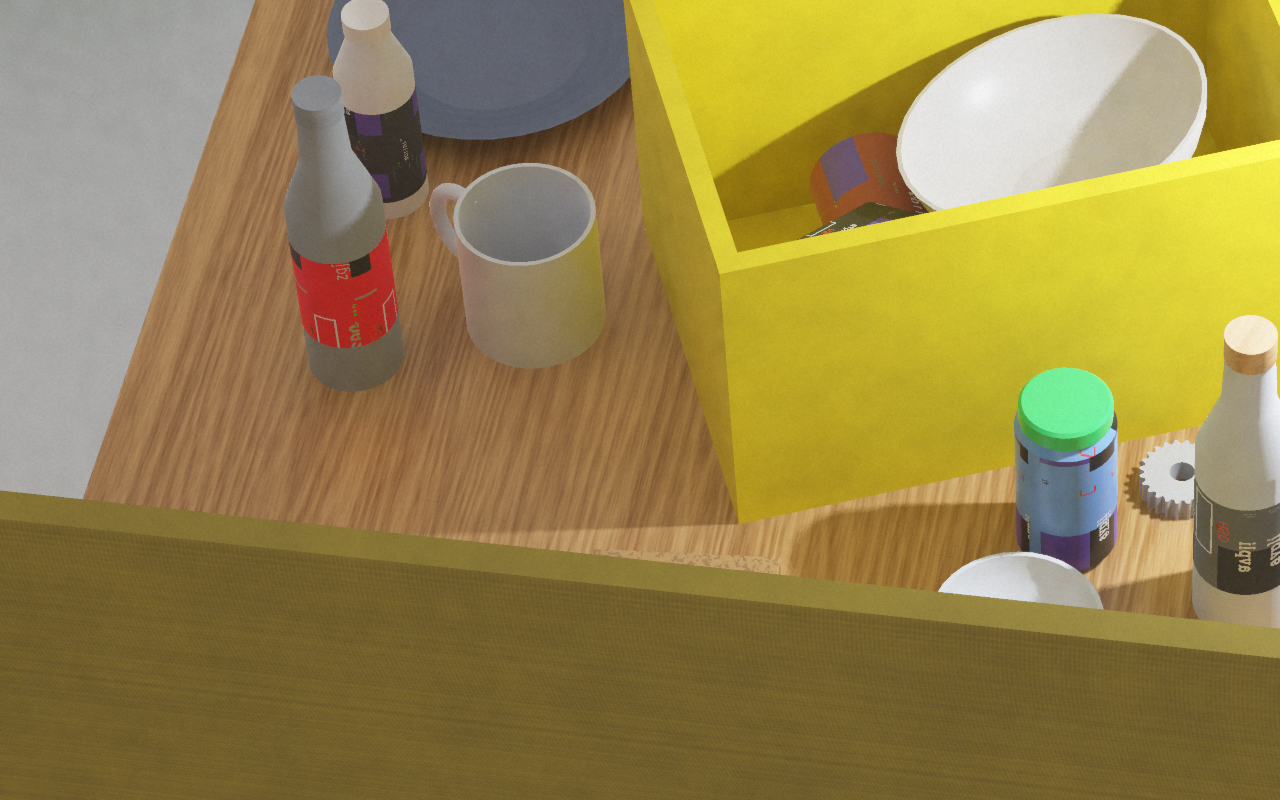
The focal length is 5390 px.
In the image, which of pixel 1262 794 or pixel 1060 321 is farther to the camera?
pixel 1060 321

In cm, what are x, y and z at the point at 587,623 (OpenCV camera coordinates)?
(-2.8, 12.0, 289.6)

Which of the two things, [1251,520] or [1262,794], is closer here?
[1262,794]

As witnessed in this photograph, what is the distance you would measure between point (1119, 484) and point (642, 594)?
485mm

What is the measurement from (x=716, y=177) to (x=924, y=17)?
171mm

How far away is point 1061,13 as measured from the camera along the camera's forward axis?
10.996 feet

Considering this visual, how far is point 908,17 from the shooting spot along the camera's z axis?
3324 millimetres

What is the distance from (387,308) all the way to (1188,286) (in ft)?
1.62

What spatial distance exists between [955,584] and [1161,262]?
0.737 ft

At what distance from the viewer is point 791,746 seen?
2942 mm

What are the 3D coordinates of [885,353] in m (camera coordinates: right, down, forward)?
(0.144, -0.027, 3.171)

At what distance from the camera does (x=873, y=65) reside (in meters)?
3.35

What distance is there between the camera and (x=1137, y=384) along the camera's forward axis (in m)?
3.24

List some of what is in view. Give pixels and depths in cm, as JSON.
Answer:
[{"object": "gear", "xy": [1165, 480], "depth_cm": 323.5}, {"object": "mug", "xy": [526, 262], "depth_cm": 328.2}]

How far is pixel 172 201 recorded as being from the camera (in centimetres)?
464.9

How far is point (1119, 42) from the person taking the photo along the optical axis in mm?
3313

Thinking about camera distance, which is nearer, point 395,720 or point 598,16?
point 395,720

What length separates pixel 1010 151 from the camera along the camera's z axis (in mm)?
3325
